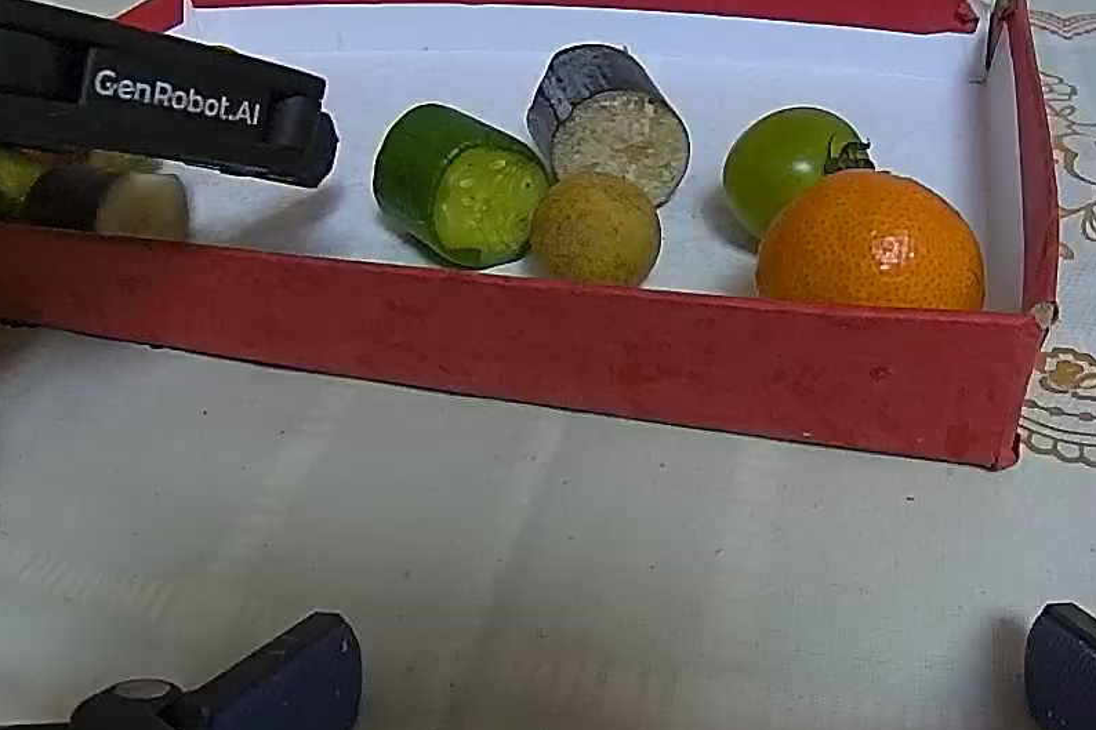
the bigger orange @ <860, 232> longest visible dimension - 40 millimetres
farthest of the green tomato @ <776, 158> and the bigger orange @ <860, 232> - the green tomato
